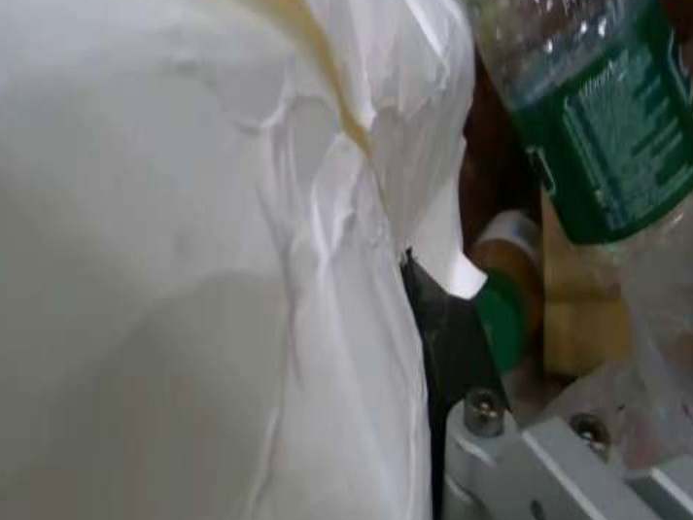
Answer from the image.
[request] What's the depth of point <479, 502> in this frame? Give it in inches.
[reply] 3.5 in
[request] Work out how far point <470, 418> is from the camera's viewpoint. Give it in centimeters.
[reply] 9.1 cm
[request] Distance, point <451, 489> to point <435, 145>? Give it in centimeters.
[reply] 7.6 cm
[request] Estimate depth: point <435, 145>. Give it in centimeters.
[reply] 13.9 cm
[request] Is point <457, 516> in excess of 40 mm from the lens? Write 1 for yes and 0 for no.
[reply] 1
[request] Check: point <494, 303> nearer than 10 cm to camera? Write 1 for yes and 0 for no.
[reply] 0
